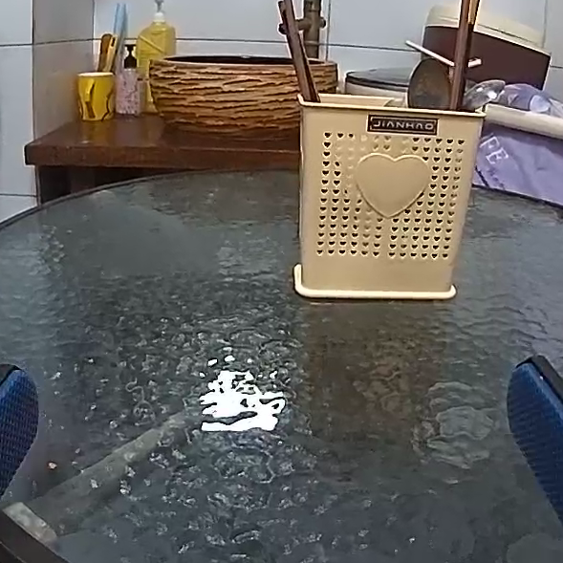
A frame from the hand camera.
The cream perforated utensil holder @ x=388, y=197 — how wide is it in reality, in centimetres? The cream perforated utensil holder @ x=388, y=197: about 13.2 cm.
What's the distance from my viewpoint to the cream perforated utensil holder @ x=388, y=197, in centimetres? 44.2 cm.
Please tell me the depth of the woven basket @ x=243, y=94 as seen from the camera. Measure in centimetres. 103.1 cm, roughly.
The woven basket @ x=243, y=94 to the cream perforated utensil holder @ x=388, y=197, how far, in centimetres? roughly 63.3 cm
